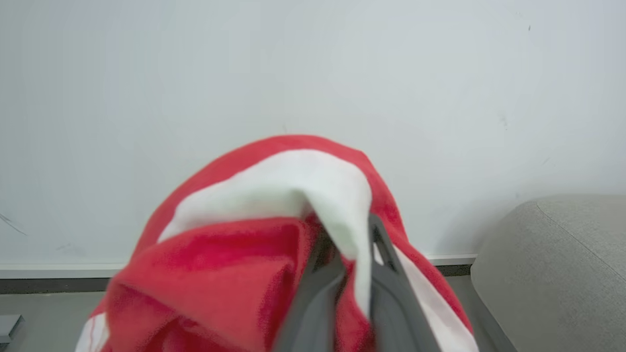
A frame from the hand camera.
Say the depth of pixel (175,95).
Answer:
0.527 meters
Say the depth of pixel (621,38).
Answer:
0.564 meters
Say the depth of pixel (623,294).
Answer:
0.376 meters
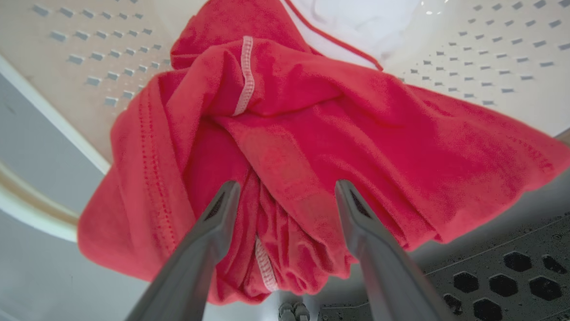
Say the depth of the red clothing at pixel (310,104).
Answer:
0.147 meters
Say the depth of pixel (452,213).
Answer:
0.104 meters
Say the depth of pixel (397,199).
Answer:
0.113 meters
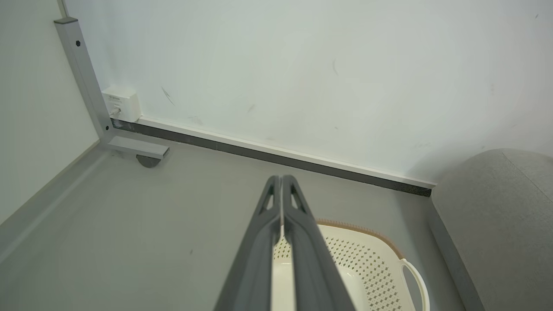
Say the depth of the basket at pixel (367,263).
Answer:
0.496 meters
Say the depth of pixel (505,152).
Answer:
0.501 meters
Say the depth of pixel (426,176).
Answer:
0.757 meters
